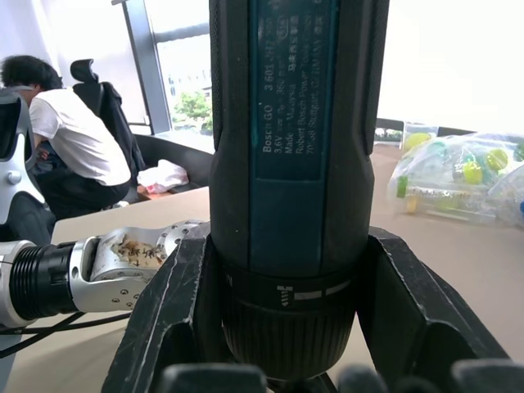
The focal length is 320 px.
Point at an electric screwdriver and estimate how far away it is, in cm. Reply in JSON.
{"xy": [297, 63], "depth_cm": 5.8}
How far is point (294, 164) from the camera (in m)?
0.062
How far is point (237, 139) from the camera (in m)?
0.064
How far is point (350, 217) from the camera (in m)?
0.067
